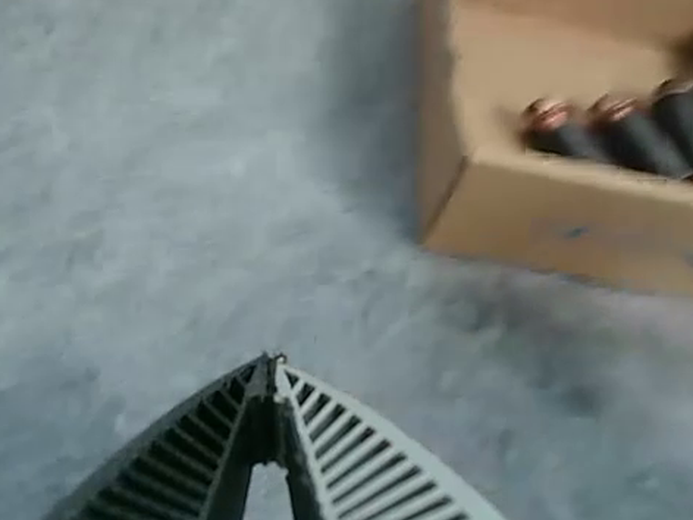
Prompt: What's nearer the camera in this picture, pixel (383, 434) or the box at (579, 222)?
Response: pixel (383, 434)

Prompt: How far away does pixel (150, 94) sit from the point where this was shot, in centimetres? Digits only.
Response: 25

Prompt: Depth to pixel (357, 404), please. Answer in centimetres. Digits only.
Response: 11

Prompt: Quick one: depth of pixel (131, 81), in centimetres? Digits only.
Response: 25

Prompt: What distance separates pixel (363, 153) from the camera, in centimetres? Digits only.
Response: 25

Prompt: From where this photo was taken, how far away is pixel (91, 153), in centimetres? Digits only.
Response: 23

